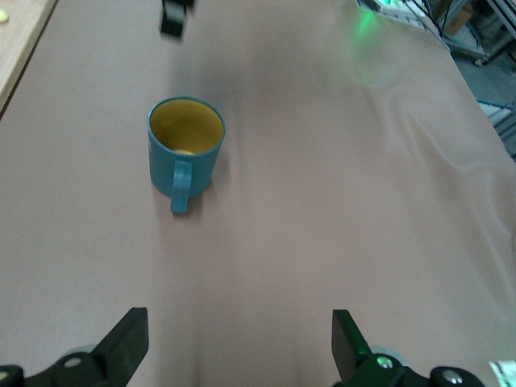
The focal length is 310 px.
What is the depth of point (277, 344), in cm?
33.4
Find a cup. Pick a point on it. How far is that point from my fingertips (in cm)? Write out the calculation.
Where the fingertips would meet: pixel (240, 315), depth ~ 16.4 cm
Cup: pixel (187, 128), depth ~ 37.8 cm
Ahead = object depth - fingertip depth = 37.8 - 16.4 = 21.4 cm
Right of the fingertips ~ -7.8 cm
Down from the fingertips ~ -14.5 cm
Total distance = sqrt(ahead**2 + right**2 + down**2) = sqrt(21.4**2 + (-7.8)**2 + (-14.5)**2) = 27.0 cm
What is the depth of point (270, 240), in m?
0.393
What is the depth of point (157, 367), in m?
0.292
